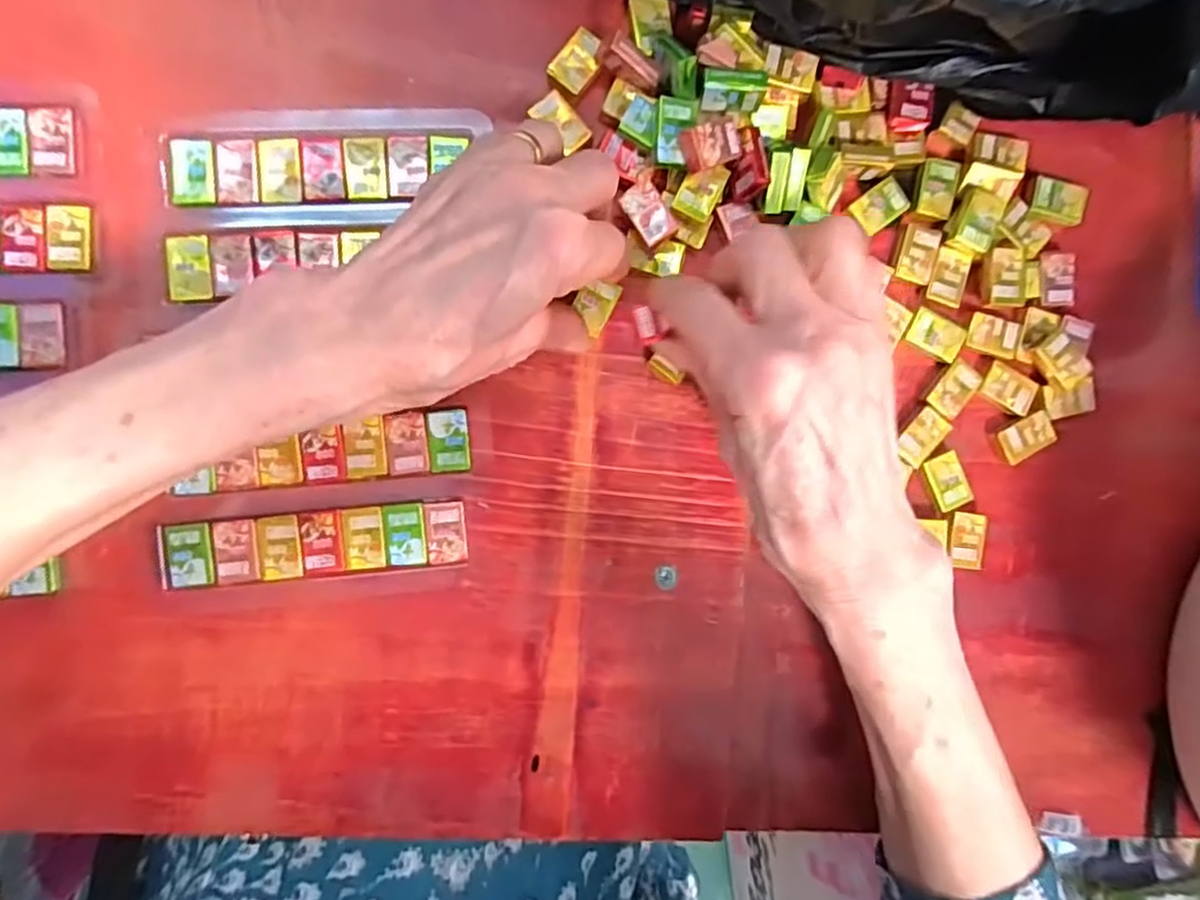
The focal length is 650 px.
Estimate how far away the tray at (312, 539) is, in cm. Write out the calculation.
Edge pixels: (160, 558), (467, 529)
Physical size ~ 12.9 cm
Size in pixels = sqrt((467 - 160)**2 + (558 - 529)**2) = 308 px
Distance from the camera = focal length * physical size / size in pixels = 650 * 12.9 / 308 = 27.2 cm
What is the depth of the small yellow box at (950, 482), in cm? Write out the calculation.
Edge pixels: (936, 456), (958, 509)
Physical size ~ 2.7 cm
Size in pixels = sqrt((958 - 936)**2 + (509 - 456)**2) = 57 px
Distance from the camera = focal length * physical size / size in pixels = 650 * 2.7 / 57 = 30.8 cm
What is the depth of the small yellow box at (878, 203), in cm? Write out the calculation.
Edge pixels: (857, 223), (902, 188)
Physical size ~ 2.5 cm
Size in pixels = sqrt((902 - 857)**2 + (223 - 188)**2) = 57 px
Distance from the camera = focal length * physical size / size in pixels = 650 * 2.5 / 57 = 28.5 cm
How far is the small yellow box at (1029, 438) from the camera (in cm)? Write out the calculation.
Edge pixels: (1001, 452), (1051, 422)
Physical size ~ 2.7 cm
Size in pixels = sqrt((1051 - 1001)**2 + (452 - 422)**2) = 58 px
Distance from the camera = focal length * physical size / size in pixels = 650 * 2.7 / 58 = 30.3 cm
